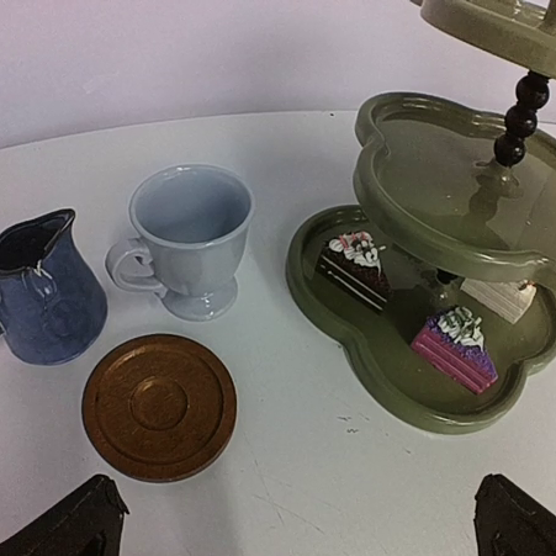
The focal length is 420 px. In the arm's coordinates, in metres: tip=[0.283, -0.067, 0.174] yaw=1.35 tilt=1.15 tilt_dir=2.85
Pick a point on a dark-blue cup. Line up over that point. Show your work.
Dark-blue cup: at (43, 290)
Spot straight below the gripper: (257, 552)
Offset right in the picture ~ -0.159 m
Offset up in the picture ~ 0.138 m
Picture right, in the arm's axes = (cos(yaw), sin(yaw)) = (cos(1.35), sin(1.35)) = (0.219, 0.976)
Picture up, in the arm's axes = (-sin(yaw), cos(yaw)) = (-0.976, 0.219)
Move = offset right * picture right + offset up * picture up = -0.159 * (0.219, 0.976) + 0.138 * (-0.976, 0.219) = (-0.170, -0.125) m
New position = tip + move = (0.283, -0.067) + (-0.170, -0.125) = (0.113, -0.192) m
Distance to move = sqrt((-0.170)**2 + (-0.125)**2) = 0.211 m
Lined up to begin with (within 0.02 m)? 0.211 >= 0.02, so no
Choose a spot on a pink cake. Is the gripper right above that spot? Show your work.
Pink cake: at (449, 339)
Spot straight below the gripper: (257, 552)
Offset right in the picture ~ 0.131 m
Offset up in the picture ~ 0.145 m
Picture right, in the arm's axes = (cos(yaw), sin(yaw)) = (cos(1.35), sin(1.35)) = (0.219, 0.976)
Picture up, in the arm's axes = (-sin(yaw), cos(yaw)) = (-0.976, 0.219)
Move = offset right * picture right + offset up * picture up = 0.131 * (0.219, 0.976) + 0.145 * (-0.976, 0.219) = (-0.113, 0.160) m
New position = tip + move = (0.283, -0.067) + (-0.113, 0.160) = (0.170, 0.093) m
Distance to move = sqrt((-0.113)**2 + 0.160**2) = 0.196 m
Lined up (within 0.02 m)? 0.196 >= 0.02, so no
